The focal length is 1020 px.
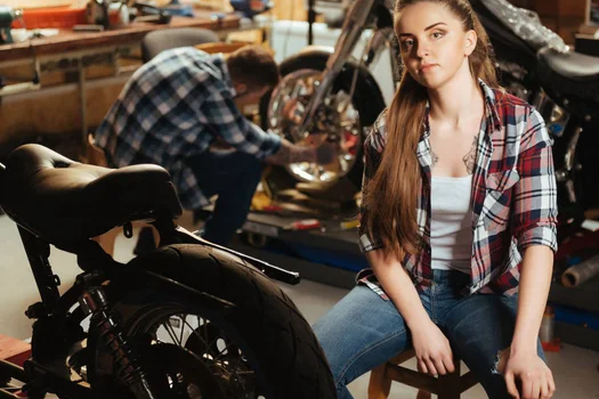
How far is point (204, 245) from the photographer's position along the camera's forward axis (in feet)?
6.86

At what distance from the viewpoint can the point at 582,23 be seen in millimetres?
6009

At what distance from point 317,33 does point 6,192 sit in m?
4.49

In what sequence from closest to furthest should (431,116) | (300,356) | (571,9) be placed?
(300,356) < (431,116) < (571,9)

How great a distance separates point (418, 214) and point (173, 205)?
0.54m

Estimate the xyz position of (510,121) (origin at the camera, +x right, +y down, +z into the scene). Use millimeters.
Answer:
(451, -167, 2168)

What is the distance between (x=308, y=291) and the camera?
3995 mm

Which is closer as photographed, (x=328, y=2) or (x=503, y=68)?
(x=503, y=68)

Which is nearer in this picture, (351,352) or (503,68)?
(351,352)

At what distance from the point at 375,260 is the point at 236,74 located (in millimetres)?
1636

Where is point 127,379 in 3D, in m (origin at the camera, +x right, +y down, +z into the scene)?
(-0.35, 0.36, 2.08)

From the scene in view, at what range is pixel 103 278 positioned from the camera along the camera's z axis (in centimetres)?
210

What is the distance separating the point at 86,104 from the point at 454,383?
4.27 m

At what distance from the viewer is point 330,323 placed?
219 cm

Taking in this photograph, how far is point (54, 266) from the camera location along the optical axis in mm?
4226

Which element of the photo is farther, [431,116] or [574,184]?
[574,184]

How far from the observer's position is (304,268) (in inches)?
162

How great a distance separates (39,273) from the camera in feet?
7.40

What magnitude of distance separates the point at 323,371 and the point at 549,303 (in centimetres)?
179

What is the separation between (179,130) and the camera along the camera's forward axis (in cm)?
372

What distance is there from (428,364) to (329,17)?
14.2 ft

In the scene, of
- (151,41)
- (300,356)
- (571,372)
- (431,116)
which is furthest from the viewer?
(151,41)

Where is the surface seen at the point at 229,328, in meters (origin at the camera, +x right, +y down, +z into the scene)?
(-0.13, 0.25, 1.93)
